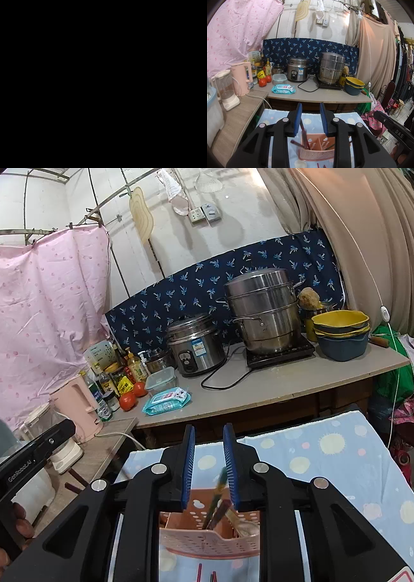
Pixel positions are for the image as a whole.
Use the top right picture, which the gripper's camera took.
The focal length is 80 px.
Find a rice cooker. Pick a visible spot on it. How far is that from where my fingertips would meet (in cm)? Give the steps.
Where the fingertips would meet: pixel (310, 104), depth ≈ 13.1 cm
Rice cooker: pixel (297, 70), depth ≈ 80.8 cm
Ahead = object depth - fingertip depth = 80.8 - 13.1 = 67.7 cm
Right of the fingertips ≈ -13.3 cm
Down from the fingertips ≈ -17.9 cm
Total distance = √(ahead² + right² + down²) = √(67.7² + (-13.3)² + (-17.9)²) = 71.3 cm
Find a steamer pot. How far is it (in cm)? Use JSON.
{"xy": [331, 67], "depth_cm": 74.6}
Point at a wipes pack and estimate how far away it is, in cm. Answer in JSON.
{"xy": [283, 89], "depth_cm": 62.6}
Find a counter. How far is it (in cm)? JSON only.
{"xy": [323, 94], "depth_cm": 71.4}
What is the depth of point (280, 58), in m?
1.05
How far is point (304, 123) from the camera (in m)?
0.41
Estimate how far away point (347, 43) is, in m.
1.05
